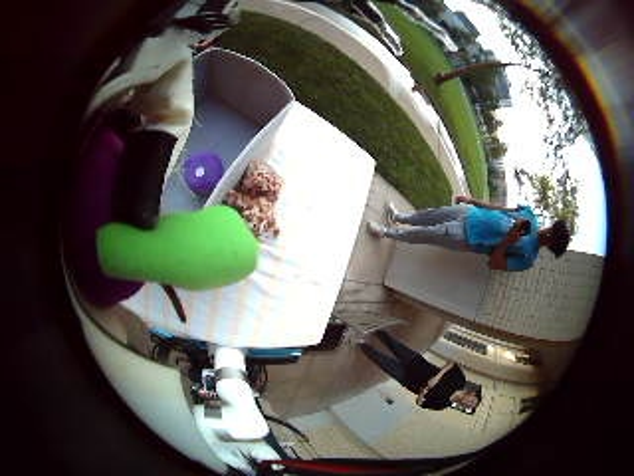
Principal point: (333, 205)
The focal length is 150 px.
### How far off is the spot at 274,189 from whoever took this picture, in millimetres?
298

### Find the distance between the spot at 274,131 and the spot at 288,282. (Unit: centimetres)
36.5

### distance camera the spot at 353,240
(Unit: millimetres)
495

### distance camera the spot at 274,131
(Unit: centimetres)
26.6

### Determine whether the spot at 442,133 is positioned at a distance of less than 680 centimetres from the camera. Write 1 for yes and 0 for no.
1

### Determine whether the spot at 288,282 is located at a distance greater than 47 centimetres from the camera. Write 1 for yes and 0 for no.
0

